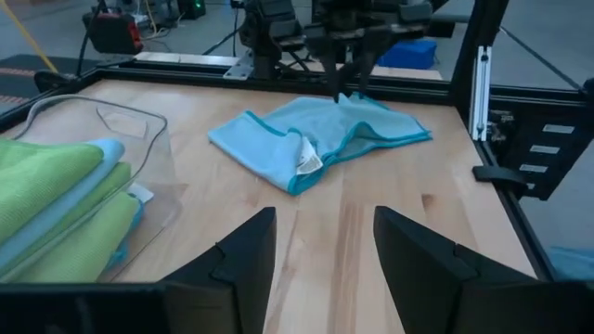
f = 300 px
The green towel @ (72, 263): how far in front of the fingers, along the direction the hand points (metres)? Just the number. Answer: 0.104
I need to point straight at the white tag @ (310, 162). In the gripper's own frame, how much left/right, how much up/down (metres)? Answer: right 0.003, then down 0.063
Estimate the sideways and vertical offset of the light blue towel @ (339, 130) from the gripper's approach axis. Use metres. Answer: right 0.046, then down 0.039
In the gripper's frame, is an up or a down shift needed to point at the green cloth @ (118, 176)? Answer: down
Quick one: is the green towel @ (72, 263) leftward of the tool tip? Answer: Yes
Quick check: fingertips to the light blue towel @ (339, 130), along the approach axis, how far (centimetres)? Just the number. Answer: 33.0
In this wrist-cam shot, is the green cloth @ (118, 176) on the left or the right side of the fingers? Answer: left
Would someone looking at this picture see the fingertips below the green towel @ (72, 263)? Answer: No
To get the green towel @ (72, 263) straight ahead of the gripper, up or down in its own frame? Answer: down
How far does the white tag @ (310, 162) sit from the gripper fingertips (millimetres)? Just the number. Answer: 264
